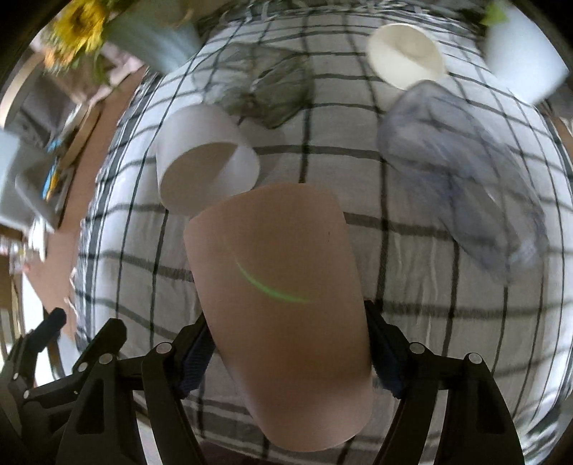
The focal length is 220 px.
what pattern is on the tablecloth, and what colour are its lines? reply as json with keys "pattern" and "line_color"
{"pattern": "grid", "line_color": "black"}
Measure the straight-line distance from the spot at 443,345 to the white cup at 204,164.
19.2 cm
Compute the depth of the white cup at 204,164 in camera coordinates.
11.5 cm
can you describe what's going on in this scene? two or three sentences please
a black gripper is reaching in from the bottom, with a pink cup between its fingers. the table has a white cloth with dark lines, and there are white cups and clear greyish ones lying or standing around on it. some yellow flowers show in the top left corner.
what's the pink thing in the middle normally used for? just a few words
holding drinks
